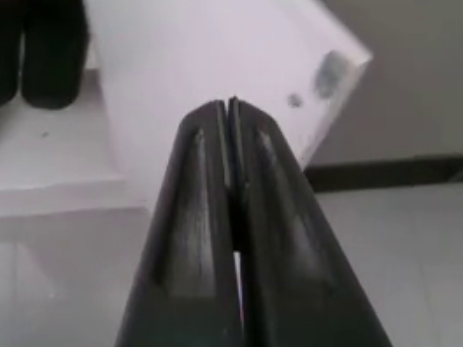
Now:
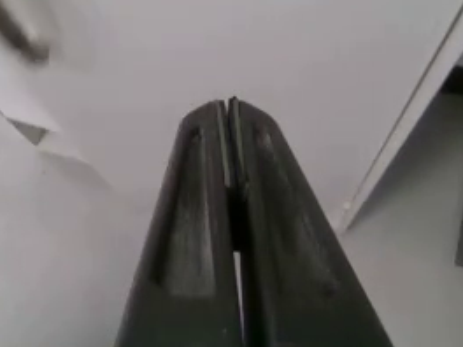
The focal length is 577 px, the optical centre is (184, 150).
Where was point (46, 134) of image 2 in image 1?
out of view
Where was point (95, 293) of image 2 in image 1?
out of view
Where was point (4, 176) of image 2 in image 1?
out of view
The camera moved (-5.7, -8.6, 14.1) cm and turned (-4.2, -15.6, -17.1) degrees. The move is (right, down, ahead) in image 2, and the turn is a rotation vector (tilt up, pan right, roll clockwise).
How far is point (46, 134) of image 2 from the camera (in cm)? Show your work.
Match in image 1: out of view, so can't triangulate
Depth by eye ≈ 103.6 cm
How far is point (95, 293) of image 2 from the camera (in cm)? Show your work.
Match in image 1: out of view, so can't triangulate
Depth by eye ≈ 98.0 cm
